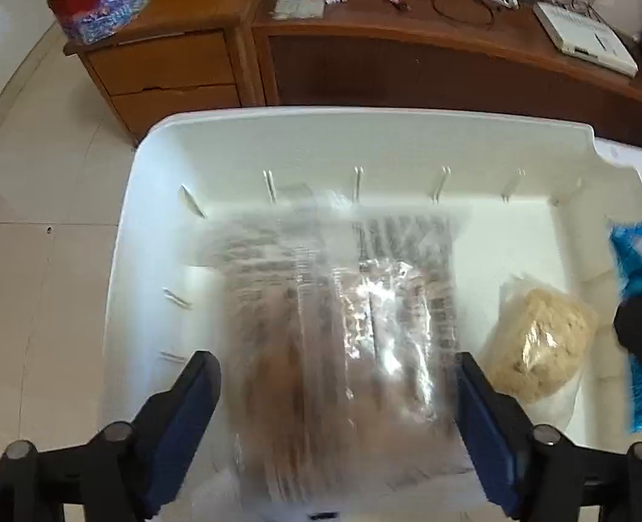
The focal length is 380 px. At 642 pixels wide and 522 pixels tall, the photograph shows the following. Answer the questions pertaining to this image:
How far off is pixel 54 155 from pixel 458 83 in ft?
4.786

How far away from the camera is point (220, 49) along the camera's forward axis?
0.753 meters

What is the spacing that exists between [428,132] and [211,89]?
85.0 cm

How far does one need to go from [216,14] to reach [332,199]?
0.683 meters

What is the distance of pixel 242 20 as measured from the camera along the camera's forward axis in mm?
702

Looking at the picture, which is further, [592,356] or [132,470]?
[592,356]

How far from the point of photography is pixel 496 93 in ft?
3.108

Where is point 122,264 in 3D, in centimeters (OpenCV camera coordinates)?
(-10.0, 0.2, 17.0)

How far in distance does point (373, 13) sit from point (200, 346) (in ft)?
3.096

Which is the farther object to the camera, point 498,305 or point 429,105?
point 429,105

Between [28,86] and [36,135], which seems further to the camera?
[28,86]

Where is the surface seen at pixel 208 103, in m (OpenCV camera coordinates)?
(-0.312, -0.430, 0.935)

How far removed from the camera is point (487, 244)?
253 mm

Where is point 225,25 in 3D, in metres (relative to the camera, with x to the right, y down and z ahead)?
(-0.213, -0.517, 0.689)

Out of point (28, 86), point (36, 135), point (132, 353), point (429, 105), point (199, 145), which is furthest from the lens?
point (28, 86)

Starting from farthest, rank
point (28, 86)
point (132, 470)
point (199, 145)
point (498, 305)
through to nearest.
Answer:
point (28, 86) → point (498, 305) → point (199, 145) → point (132, 470)

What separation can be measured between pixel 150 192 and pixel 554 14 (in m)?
1.248

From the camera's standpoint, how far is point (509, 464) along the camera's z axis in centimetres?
6.5

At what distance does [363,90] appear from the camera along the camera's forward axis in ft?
3.390

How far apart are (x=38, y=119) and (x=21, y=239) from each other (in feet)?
2.068

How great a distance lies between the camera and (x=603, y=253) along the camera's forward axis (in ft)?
0.701

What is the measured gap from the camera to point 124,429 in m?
0.073

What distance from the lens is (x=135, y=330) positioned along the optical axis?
0.177 metres
